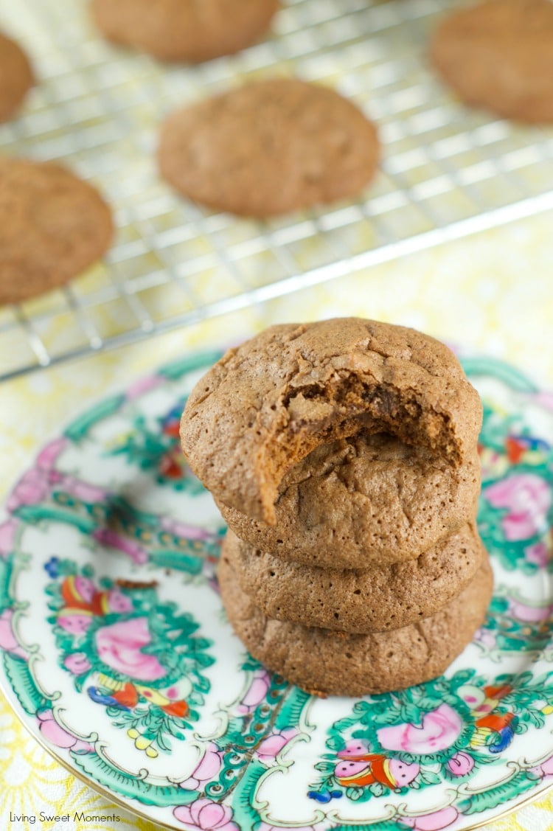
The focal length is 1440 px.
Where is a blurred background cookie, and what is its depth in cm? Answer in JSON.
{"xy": [269, 149], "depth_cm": 48.3}
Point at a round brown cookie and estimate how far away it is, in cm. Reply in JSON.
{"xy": [323, 402], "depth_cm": 31.8}
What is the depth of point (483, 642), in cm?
36.2
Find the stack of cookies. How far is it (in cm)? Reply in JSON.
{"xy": [344, 501], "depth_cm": 32.4}
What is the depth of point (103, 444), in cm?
40.5
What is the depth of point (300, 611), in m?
0.34
